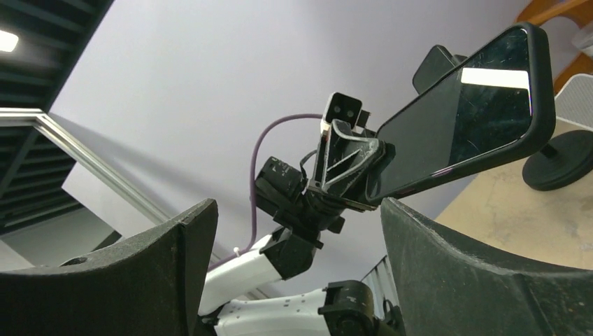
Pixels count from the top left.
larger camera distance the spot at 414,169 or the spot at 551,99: the spot at 414,169
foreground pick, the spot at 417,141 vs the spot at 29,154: the spot at 417,141
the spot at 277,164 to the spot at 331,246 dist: 43.0 cm
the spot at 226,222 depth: 79.7 cm
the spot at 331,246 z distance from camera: 77.1 cm
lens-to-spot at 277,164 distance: 40.4 cm
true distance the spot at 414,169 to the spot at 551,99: 8.7 cm
